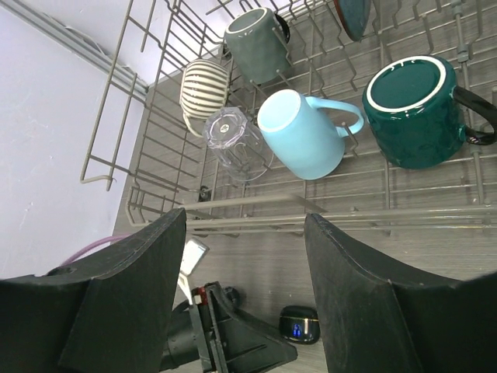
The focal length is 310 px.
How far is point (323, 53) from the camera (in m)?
0.476
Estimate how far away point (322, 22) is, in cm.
52.1
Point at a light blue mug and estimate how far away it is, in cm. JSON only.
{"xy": [299, 132], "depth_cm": 33.6}
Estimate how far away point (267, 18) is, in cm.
44.0
